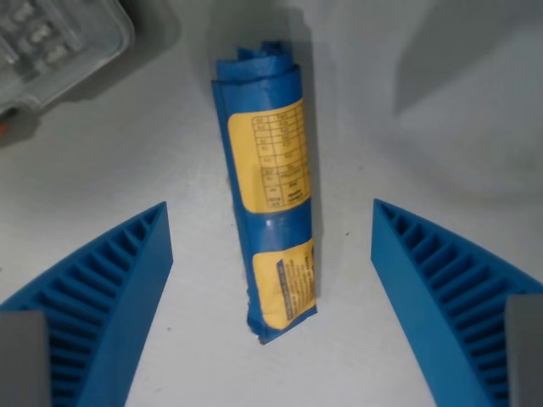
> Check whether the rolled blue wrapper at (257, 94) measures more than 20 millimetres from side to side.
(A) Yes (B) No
A
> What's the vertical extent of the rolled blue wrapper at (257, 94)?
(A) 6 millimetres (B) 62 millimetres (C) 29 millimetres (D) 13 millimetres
C
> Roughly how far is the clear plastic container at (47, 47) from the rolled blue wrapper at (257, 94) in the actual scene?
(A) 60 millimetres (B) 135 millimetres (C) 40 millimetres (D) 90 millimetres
D
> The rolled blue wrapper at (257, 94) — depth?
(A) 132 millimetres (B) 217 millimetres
B
